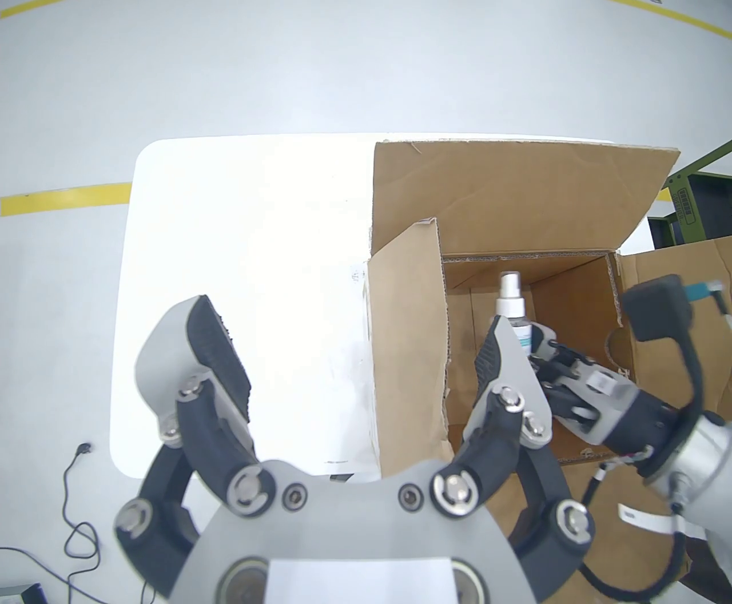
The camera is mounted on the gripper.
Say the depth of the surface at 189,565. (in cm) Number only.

4.9

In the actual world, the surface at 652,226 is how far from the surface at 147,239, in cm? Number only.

99.4

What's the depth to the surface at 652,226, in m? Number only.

0.523

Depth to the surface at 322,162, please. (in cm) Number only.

50.6

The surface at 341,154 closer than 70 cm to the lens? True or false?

True

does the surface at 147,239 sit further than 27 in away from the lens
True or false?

False

